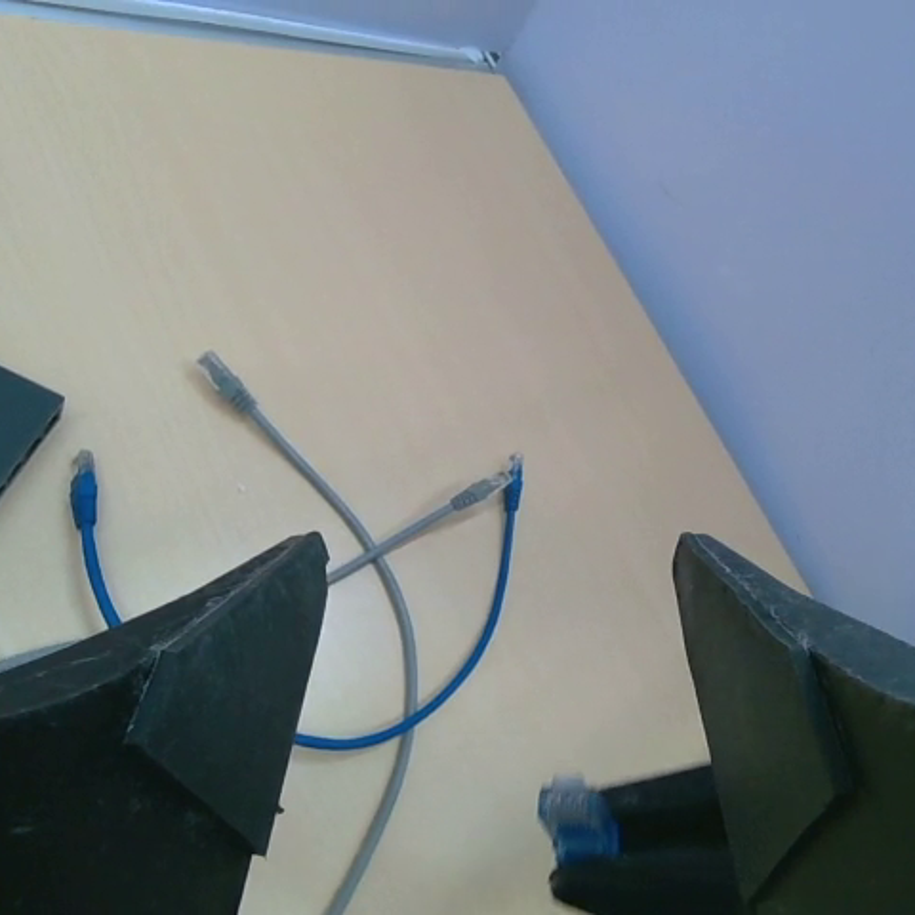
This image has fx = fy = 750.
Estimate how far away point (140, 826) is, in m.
0.080
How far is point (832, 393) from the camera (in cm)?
67.2
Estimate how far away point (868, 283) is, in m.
0.627
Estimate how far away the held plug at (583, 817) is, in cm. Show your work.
Real size ≈ 1.3 cm
Opposite edges: (548, 832), (608, 807)
Apparent size = √((608 − 548)² + (832 − 807)²) = 65 px
Depth = focal length × real size ÷ apparent size = 750 × 1.3 ÷ 65 = 15.0 cm
